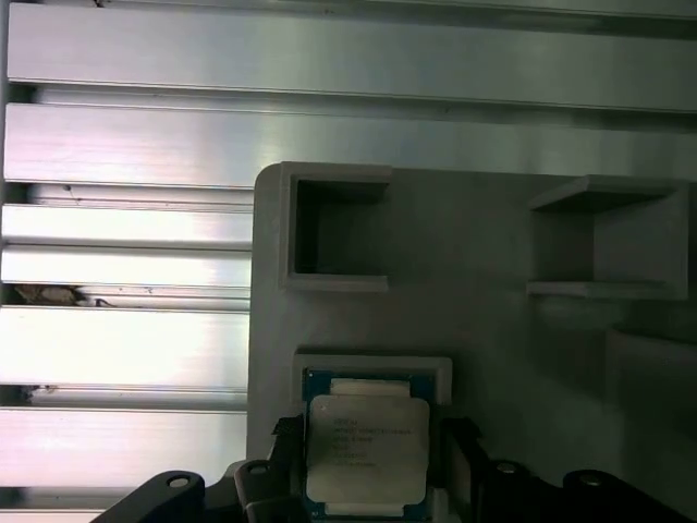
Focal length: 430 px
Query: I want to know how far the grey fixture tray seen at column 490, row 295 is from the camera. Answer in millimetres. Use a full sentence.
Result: The range from the camera to the grey fixture tray seen at column 490, row 295 is 168mm.
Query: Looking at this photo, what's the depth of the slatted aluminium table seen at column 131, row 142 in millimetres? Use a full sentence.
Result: The slatted aluminium table seen at column 131, row 142 lies at roughly 170mm from the camera.
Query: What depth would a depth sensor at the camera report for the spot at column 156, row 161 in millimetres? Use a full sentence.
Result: The range from the camera to the spot at column 156, row 161 is 170mm.
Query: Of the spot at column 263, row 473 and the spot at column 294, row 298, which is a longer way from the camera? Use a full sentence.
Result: Of the two, the spot at column 263, row 473 and the spot at column 294, row 298, the farther is the spot at column 294, row 298.
